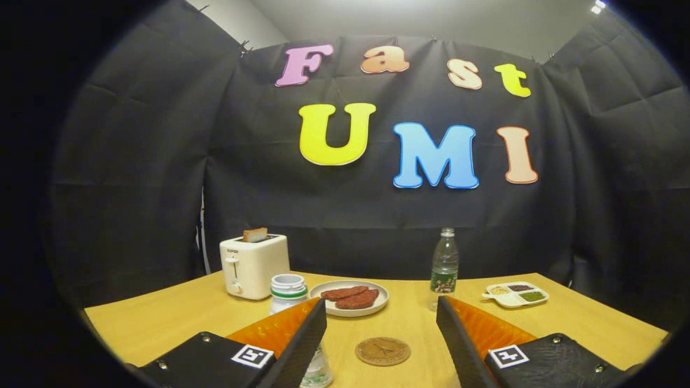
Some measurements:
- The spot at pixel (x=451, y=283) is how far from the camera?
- Around 17 inches
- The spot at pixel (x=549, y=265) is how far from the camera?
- Around 26 inches
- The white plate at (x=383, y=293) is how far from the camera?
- Around 22 inches
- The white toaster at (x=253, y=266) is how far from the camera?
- Around 19 inches
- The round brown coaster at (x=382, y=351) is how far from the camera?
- Around 11 inches
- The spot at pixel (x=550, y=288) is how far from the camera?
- Around 17 inches
